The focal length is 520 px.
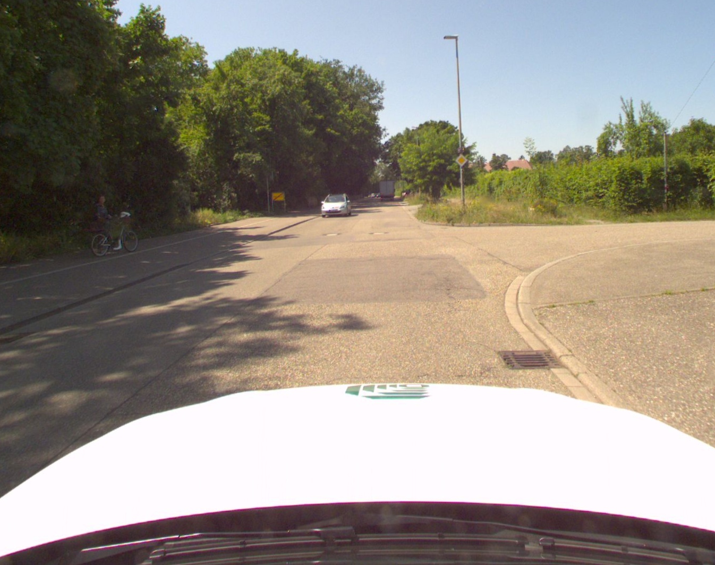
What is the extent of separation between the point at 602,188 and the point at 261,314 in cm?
1712

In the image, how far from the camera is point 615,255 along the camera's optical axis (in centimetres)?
933

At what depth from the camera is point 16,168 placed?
13.4 meters

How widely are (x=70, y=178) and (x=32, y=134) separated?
8.82 feet

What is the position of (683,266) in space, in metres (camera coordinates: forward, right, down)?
(7.86, 5.07, -0.26)

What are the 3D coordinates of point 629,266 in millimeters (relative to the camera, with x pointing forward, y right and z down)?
(8249, 4418, -264)

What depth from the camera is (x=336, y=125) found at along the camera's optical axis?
5658 centimetres

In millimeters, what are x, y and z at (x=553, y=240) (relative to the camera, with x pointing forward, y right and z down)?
(12806, 4971, -1051)

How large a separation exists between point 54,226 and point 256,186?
24854 mm

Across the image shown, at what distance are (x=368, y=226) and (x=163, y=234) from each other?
8965 mm

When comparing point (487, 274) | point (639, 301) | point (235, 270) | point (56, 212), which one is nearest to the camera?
point (639, 301)

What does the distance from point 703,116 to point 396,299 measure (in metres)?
30.4

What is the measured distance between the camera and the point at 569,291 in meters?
7.06

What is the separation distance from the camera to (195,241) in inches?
767

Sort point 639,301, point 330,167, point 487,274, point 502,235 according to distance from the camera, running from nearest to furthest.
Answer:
point 639,301, point 487,274, point 502,235, point 330,167

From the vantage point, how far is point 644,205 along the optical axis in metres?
17.9

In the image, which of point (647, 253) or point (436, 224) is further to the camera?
point (436, 224)

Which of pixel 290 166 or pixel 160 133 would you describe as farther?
pixel 290 166

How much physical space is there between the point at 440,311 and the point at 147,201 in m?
19.1

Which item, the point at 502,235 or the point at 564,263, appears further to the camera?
the point at 502,235

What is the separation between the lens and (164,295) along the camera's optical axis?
9154 mm

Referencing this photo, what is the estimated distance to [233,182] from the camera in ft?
127

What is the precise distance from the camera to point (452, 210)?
22336 millimetres
